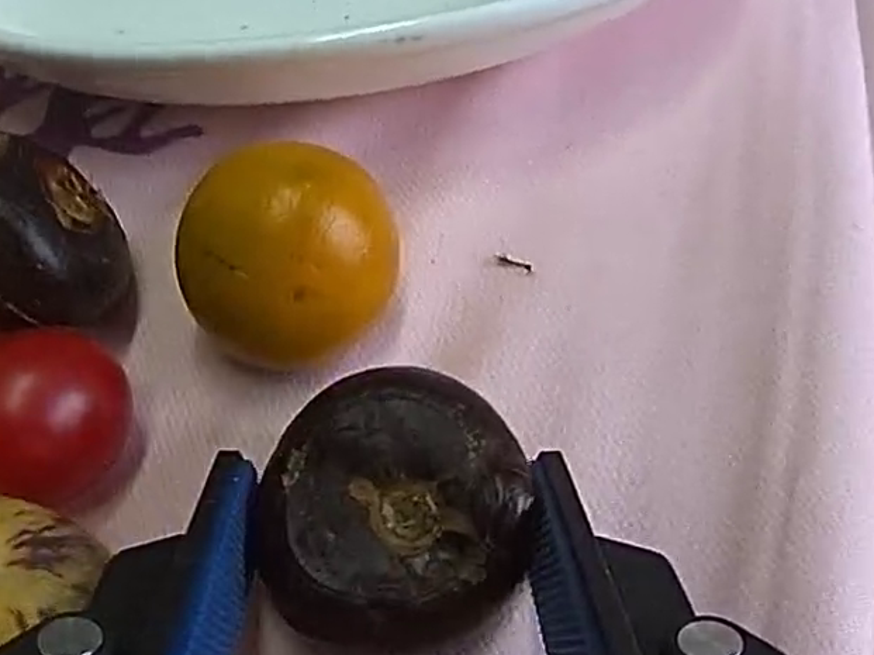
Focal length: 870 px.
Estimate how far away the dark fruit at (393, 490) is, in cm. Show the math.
Physical size ≈ 3.8 cm
Endpoints: (393, 368), (393, 651)
Size in pixels = 651 − 368 = 283 px
Depth = focal length × physical size ÷ size in pixels = 870 × 3.8 ÷ 283 = 11.7 cm
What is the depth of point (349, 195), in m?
0.138
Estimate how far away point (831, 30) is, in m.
0.198
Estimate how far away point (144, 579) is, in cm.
9.0
